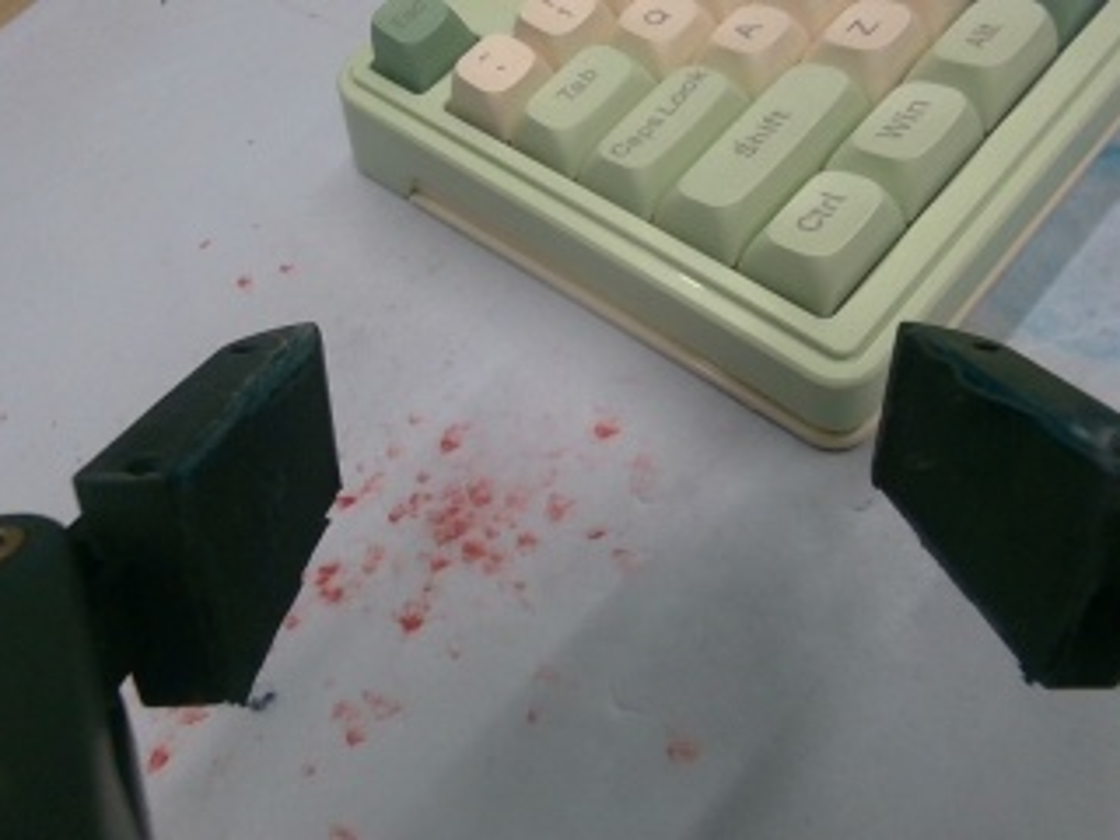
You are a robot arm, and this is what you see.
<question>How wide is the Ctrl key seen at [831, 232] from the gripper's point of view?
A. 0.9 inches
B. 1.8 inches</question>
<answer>A</answer>
